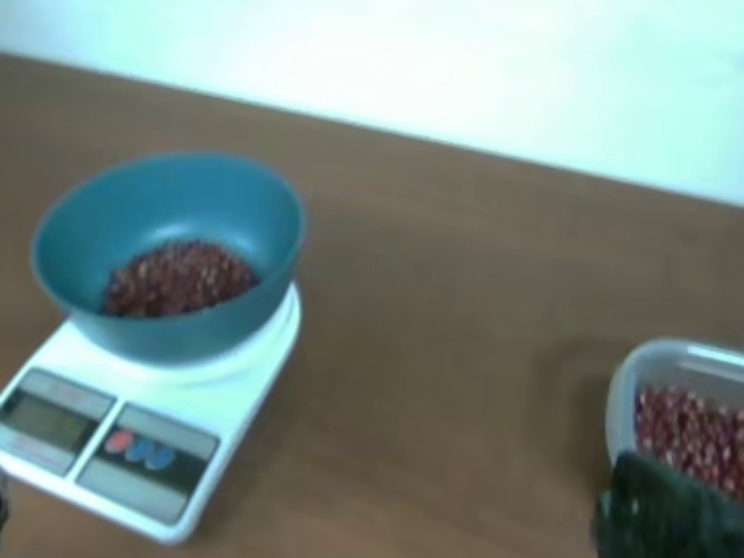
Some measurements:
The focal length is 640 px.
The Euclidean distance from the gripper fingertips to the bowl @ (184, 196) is 39.2 cm.
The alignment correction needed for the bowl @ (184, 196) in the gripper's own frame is 9.3 cm to the left and 9.2 cm down.
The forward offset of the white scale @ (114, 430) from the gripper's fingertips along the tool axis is 22.6 cm.
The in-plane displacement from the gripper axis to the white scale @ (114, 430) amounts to 11.7 cm to the left and 18.8 cm down.
